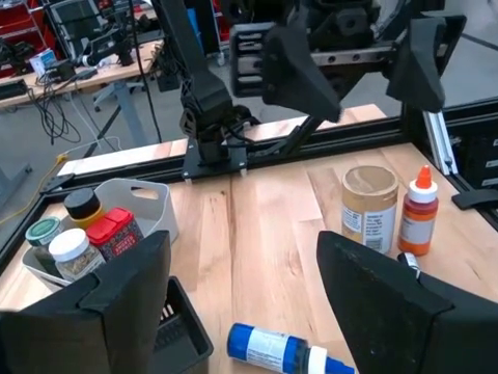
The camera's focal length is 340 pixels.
Prompt: Suppose the picture is reflected across a vertical line. Would the white lid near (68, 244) then sit to the left or right of the orange-capped bottle near (418, 209)?
Response: right

Prompt: Tap the white lid on its side farthest from the orange-capped bottle near (418, 209). Does it scoot left or right as the camera sees it?
Response: right

